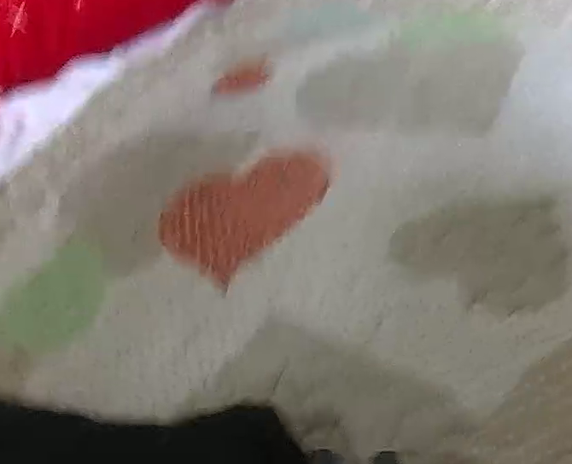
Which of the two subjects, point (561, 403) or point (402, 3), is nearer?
point (561, 403)

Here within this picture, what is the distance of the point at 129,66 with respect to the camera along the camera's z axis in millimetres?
502

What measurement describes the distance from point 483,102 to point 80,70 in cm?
48.7

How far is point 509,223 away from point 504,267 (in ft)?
0.079

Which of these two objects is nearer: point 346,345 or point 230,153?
point 346,345

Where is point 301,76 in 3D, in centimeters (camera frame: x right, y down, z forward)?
(0.8, -10.0, 32.8)

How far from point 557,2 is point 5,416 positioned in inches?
17.56

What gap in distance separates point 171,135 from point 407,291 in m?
0.219

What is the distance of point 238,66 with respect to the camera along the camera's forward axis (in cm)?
37.6

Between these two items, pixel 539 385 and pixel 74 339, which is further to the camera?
pixel 74 339

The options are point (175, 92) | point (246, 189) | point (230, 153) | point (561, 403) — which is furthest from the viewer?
point (175, 92)

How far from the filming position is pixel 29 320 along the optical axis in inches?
10.05

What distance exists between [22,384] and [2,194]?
0.238 meters

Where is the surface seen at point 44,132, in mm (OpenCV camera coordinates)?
(-237, -106, 476)

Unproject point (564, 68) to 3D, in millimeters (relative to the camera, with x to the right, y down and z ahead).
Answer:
(151, -99, 257)

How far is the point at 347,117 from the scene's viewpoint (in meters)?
0.281

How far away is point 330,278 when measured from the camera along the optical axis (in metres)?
0.200

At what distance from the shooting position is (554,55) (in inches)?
10.65

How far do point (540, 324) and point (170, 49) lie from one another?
18.03 inches

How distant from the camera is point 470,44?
30.0cm

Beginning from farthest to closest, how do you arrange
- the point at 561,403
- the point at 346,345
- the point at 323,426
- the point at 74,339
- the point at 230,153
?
1. the point at 230,153
2. the point at 74,339
3. the point at 346,345
4. the point at 323,426
5. the point at 561,403

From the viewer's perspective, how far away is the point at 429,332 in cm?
16.4

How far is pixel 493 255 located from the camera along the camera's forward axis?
0.179 metres
